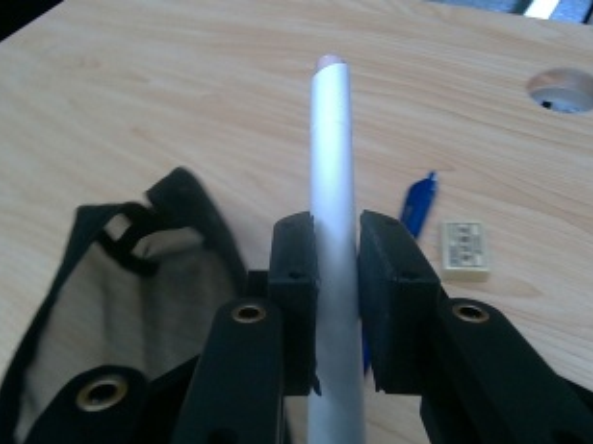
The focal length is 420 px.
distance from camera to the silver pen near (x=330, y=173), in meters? around 0.111m
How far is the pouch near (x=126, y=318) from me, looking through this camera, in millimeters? around 238mm
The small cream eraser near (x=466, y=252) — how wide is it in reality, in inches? around 0.9in
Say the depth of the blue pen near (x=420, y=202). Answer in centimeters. around 24.4cm
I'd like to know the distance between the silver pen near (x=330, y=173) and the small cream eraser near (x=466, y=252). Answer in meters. around 0.135m
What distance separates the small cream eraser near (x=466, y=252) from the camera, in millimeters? around 217mm
